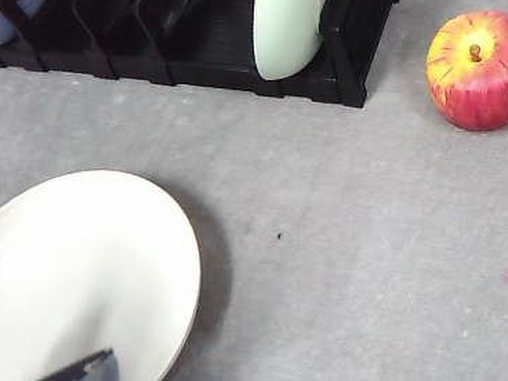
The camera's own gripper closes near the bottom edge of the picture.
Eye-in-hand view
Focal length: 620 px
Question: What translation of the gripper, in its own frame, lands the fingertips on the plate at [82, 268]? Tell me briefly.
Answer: Shift 19.1 centimetres left, 10.6 centimetres down and 30.2 centimetres forward.

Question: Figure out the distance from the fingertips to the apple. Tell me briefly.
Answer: roughly 30.4 centimetres

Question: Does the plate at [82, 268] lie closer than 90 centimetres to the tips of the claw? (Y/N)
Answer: Y

